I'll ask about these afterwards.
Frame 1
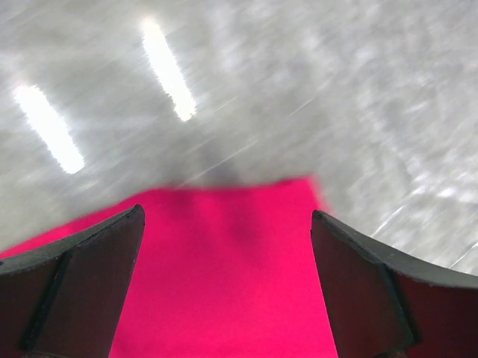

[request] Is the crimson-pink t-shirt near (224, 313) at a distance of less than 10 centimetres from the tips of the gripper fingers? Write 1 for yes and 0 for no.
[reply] 0
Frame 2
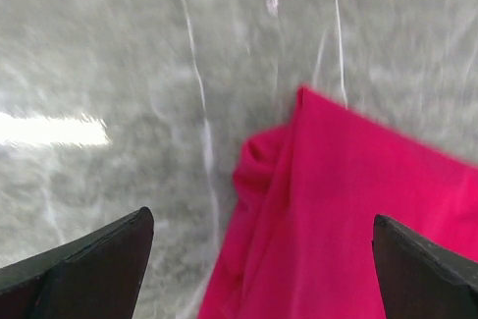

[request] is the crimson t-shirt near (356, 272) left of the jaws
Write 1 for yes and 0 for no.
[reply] 0
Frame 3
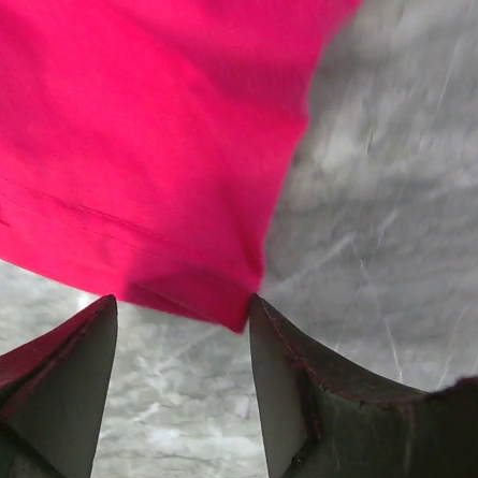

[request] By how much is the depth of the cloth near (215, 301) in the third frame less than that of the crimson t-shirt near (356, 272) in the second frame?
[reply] 10 centimetres
